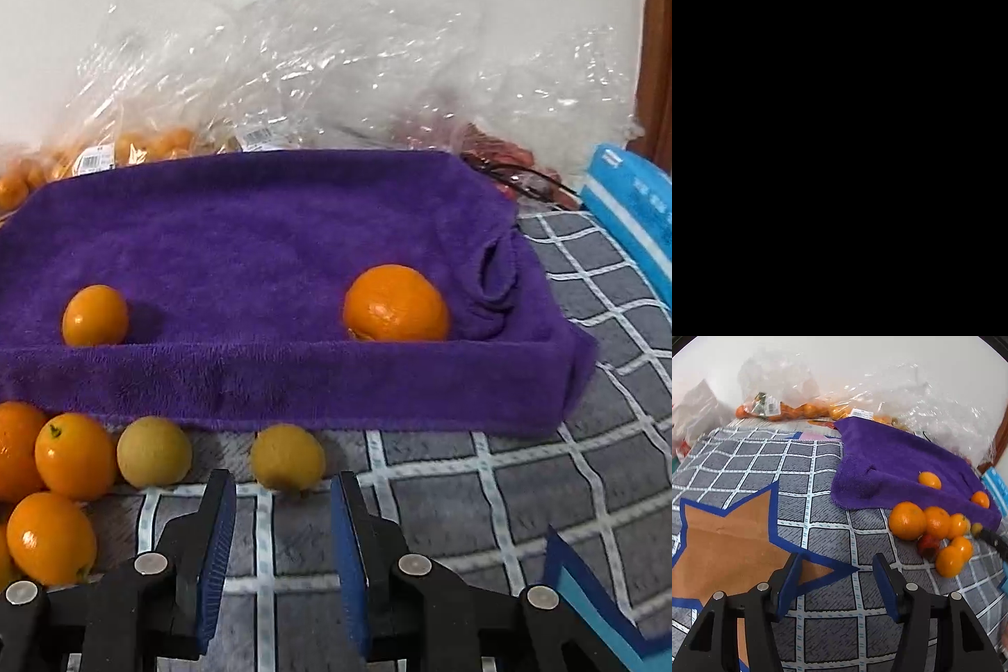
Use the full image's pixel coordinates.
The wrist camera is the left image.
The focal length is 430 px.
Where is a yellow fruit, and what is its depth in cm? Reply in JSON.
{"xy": [286, 456], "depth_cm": 14.1}
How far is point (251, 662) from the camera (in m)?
0.108
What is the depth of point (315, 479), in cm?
14.3
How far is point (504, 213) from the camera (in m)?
0.214
